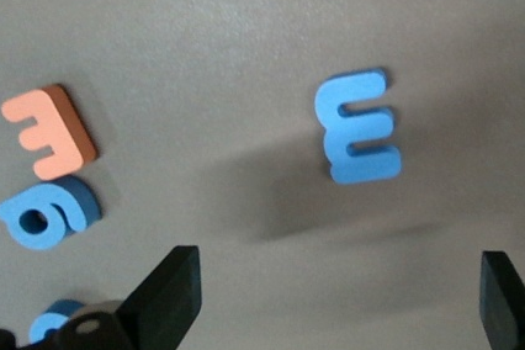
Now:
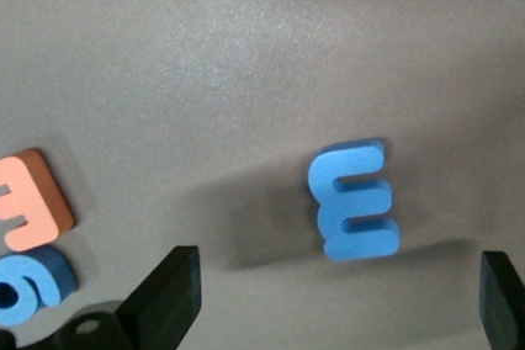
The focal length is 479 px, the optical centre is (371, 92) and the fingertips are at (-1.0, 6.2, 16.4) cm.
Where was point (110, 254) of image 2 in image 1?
[130, 185]
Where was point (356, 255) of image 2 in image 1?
[362, 178]
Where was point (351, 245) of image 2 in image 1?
[356, 167]
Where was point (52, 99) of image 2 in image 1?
[72, 38]
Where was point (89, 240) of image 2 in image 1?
[111, 172]
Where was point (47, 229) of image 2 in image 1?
[72, 160]
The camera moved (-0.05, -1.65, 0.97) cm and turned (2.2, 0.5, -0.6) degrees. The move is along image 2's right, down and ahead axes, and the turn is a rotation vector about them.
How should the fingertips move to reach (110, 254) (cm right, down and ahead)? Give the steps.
In image 1: (130, 185)
Lens distortion: small
Corrected for the turn = (130, 185) rotated by (-2.2, -0.5, 0.6) degrees = (122, 202)
Parallax in y = 202 − 254 = -52 px
Pixels from centre = 202 − 92 = 110 px
Depth = (focal length × move down − pixels from centre × move ahead) ÷ parallax = (479 × (-1.65) − 110 × 0.97) ÷ (-52) = (-790.35 − 106.7) ÷ (-52) = -897.05 ÷ (-52) = 17.3 cm
Right of the camera ≈ -9.6 cm
Down from the camera ≈ 5.9 cm
Offset = (right, down, depth) − fingertips = (-9.6, 5.9, 17.3) − (-1.0, 6.2, 16.4) = (-8.6, -0.3, 0.9) cm
Would the fingertips close on that exact spot? no
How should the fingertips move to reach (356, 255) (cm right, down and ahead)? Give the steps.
In image 1: (362, 178)
Lens distortion: small
Corrected for the turn = (362, 178) rotated by (-2.2, -0.5, 0.6) degrees = (357, 197)
Parallax in y = 197 − 255 = -58 px
Pixels from centre = 197 − 92 = 105 px
Depth = (focal length × move down − pixels from centre × move ahead) ÷ parallax = (479 × (-1.65) − 105 × 0.97) ÷ (-58) = (-790.35 − 101.85) ÷ (-58) = -892.2 ÷ (-58) = 15.4 cm
Right of the camera = (x − centre x) × depth ÷ focal length = (356 − 371) × 15.4 ÷ 479 = -0.5 cm
Down from the camera = (y − centre y) × depth ÷ focal length = (255 − 92) × 15.4 ÷ 479 = 5.2 cm
Offset = (right, down, depth) − fingertips = (-0.5, 5.2, 15.4) − (-1.0, 6.2, 16.4) = (0.5, -1.0, -1.0) cm
Would the fingertips close on that exact spot? maybe
